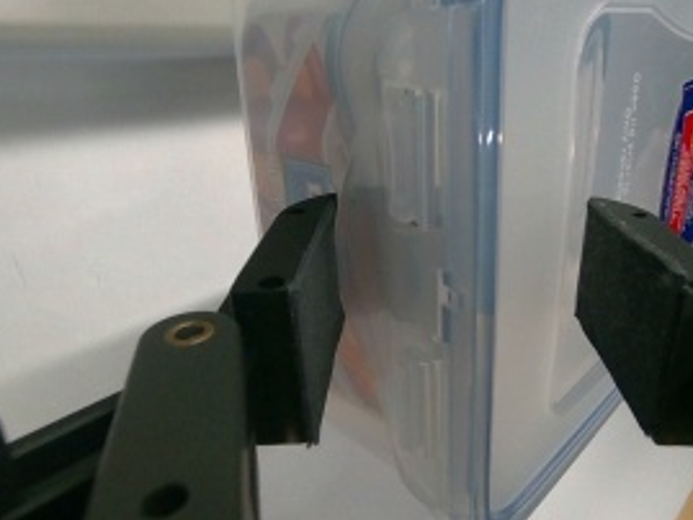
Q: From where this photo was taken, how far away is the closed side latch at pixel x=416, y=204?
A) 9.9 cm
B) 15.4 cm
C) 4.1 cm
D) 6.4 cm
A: A) 9.9 cm
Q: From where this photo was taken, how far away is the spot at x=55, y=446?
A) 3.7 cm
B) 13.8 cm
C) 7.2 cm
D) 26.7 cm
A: C) 7.2 cm
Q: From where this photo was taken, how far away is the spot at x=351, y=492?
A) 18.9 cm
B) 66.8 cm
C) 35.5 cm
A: A) 18.9 cm
